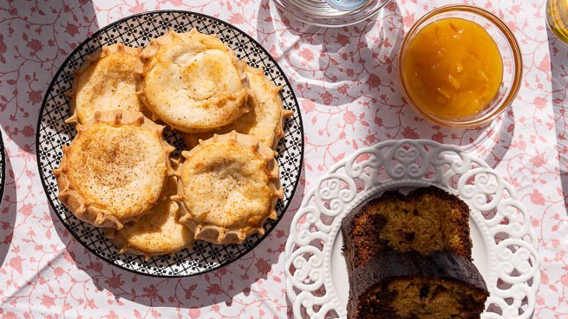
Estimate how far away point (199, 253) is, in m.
0.674
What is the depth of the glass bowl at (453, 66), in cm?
68.5
